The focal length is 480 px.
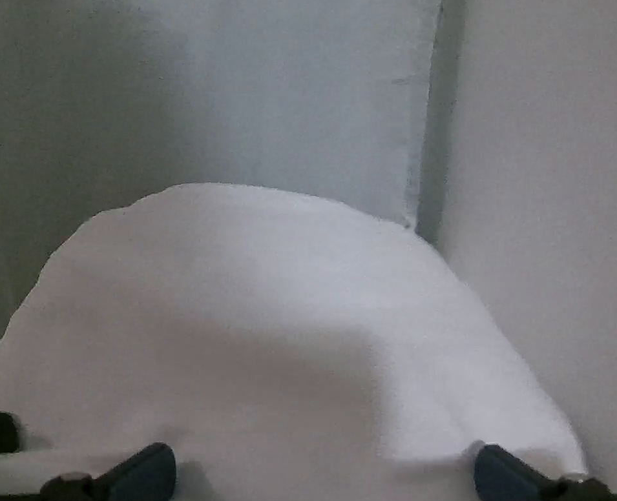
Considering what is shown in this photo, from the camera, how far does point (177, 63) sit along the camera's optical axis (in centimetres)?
26.3

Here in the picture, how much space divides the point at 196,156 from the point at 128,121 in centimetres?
4.8

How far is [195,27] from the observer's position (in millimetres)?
258

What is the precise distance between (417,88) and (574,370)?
205mm

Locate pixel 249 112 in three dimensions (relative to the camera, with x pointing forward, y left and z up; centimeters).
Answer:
(28.3, 3.6, 8.5)

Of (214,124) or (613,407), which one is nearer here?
(613,407)

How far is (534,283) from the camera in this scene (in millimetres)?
203

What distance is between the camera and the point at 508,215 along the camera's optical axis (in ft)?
0.75

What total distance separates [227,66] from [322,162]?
8.6cm

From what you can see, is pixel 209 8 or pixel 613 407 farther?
pixel 209 8

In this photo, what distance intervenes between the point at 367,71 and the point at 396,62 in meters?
0.02

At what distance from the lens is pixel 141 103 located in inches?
10.47

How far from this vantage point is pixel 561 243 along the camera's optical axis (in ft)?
0.61

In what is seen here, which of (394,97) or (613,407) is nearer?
(613,407)

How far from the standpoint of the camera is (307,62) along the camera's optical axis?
0.28m

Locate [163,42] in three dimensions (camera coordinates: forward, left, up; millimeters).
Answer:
(257, 85, 126)

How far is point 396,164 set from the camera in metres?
0.31
